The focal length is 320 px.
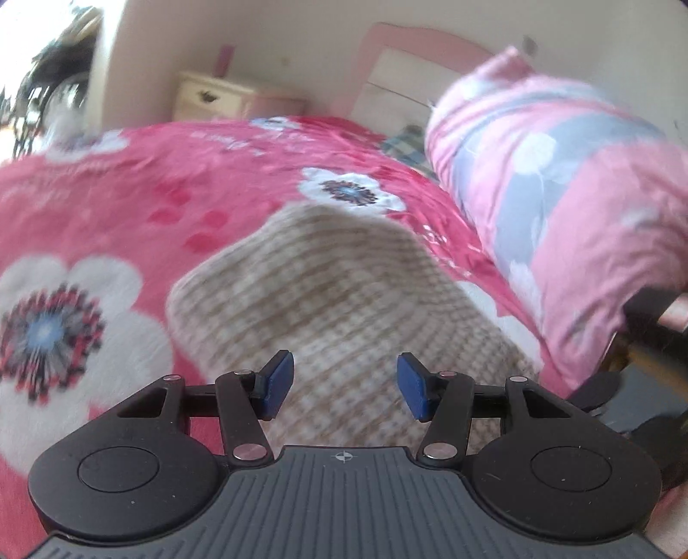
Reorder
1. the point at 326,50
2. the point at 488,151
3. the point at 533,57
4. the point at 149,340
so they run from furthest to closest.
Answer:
the point at 326,50 → the point at 533,57 → the point at 488,151 → the point at 149,340

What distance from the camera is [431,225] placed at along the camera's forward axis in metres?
0.69

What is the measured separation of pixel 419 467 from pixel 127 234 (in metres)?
0.42

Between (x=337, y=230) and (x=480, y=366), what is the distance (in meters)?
0.17

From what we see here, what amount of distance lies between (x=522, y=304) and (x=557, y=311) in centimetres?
9.7

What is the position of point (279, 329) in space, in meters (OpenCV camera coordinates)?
(-0.049, 0.031, 0.224)

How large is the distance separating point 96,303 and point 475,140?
0.80 metres

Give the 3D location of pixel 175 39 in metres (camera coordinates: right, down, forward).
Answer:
(-0.848, -1.212, 1.057)

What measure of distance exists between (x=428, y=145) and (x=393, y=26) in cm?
71.3

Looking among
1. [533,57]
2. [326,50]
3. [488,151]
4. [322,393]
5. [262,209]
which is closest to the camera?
[322,393]

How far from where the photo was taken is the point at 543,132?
492mm

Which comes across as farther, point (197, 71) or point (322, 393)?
point (197, 71)

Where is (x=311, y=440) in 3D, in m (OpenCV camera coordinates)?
(-0.023, 0.095, 0.181)

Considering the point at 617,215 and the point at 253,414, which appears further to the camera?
the point at 617,215

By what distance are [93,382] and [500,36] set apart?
1546mm

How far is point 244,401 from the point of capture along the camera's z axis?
8.3cm

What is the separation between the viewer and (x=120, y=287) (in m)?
0.28

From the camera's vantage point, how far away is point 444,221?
74.5 cm

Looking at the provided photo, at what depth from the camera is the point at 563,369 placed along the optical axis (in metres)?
0.41

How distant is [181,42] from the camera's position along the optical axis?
1.09m

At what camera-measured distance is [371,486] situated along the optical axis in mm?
51

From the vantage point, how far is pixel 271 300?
22.9 centimetres

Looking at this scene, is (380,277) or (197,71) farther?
(197,71)
